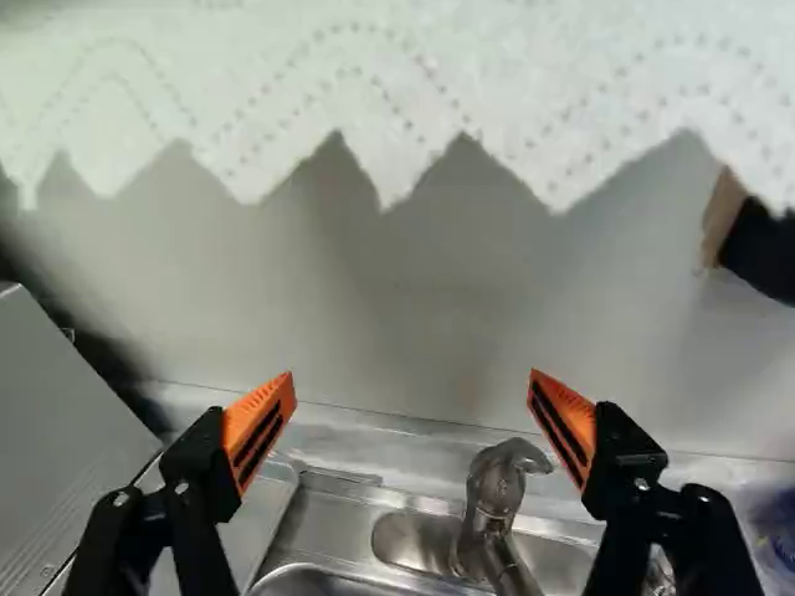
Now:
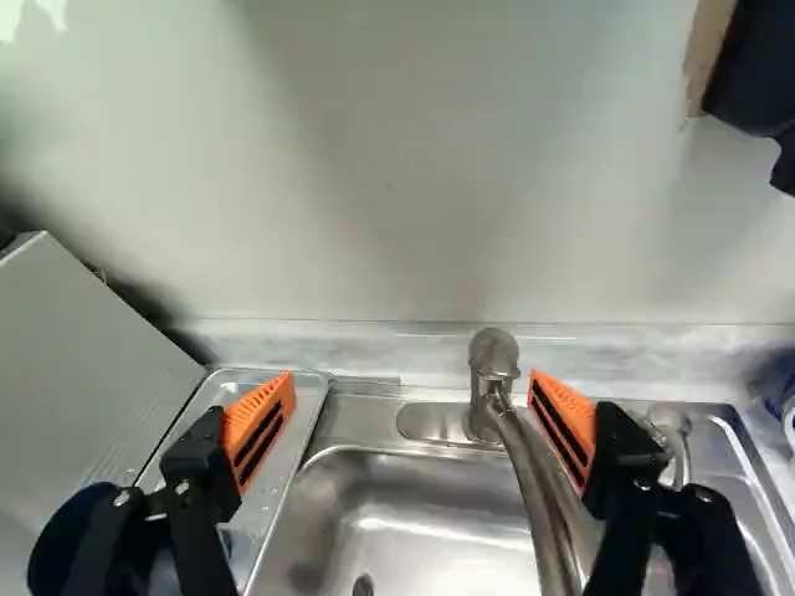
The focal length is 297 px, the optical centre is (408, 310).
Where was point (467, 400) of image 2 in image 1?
[457, 517]
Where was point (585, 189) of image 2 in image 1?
[597, 317]
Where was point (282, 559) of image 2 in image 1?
out of view
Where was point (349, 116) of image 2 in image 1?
[366, 221]
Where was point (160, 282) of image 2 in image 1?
[132, 342]
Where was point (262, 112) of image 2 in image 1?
[278, 205]
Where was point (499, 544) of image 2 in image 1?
out of view
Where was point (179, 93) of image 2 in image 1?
[194, 175]
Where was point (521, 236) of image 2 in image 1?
[527, 350]
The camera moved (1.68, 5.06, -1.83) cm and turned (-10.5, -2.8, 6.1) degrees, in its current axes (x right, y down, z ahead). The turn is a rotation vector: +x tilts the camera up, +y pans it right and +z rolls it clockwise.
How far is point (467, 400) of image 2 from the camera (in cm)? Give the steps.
In image 1: (457, 517)
Lens distortion: small
Without the rotation = (457, 517) rotated by (10.5, 2.8, -6.1) degrees = (484, 440)
Shift in y = 440 - 400 = 40 px
Pixels from centre = 440 - 310 = 130 px
Depth = (focal length * move down - pixels from centre * move ahead) / shift = (297 * 5.06 - 130 * (-1.83)) / 40 = (1502.82 - (-237.9)) / 40 = 1740.72 / 40 = 43.5 cm
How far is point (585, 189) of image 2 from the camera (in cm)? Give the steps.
In image 1: (597, 317)
Lens distortion: small
Without the rotation = (597, 317) rotated by (10.5, 2.8, -6.1) degrees = (619, 239)
Shift in y = 239 - 189 = 50 px
Pixels from centre = 239 - 310 = -71 px
Depth = (focal length * move down - pixels from centre * move ahead) / shift = (297 * 5.06 - (-71) * (-1.83)) / 50 = (1502.82 - 129.93) / 50 = 1372.89 / 50 = 27.5 cm
